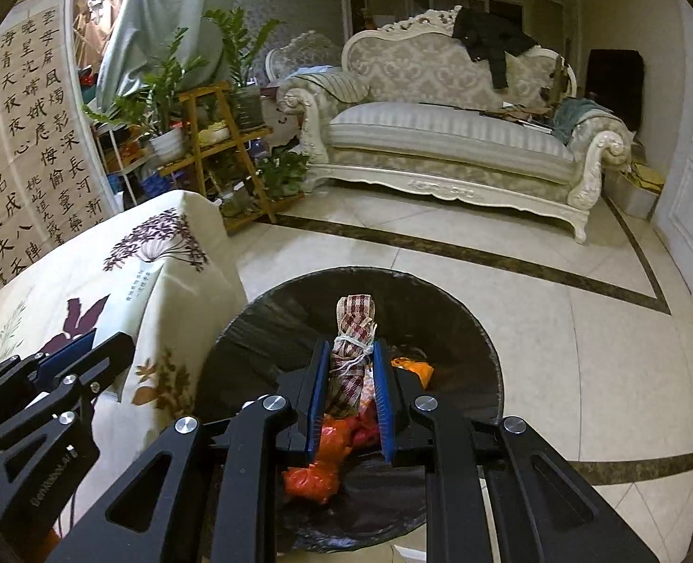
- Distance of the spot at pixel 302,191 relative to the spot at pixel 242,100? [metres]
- 0.606 metres.
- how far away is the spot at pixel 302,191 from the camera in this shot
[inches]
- 59.3 inches.
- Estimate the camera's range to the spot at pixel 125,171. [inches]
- 39.5 inches.
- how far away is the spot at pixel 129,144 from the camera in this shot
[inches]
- 40.6 inches.
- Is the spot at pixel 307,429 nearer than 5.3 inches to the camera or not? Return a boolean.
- True
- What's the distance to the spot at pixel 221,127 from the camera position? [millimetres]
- 1057 millimetres.
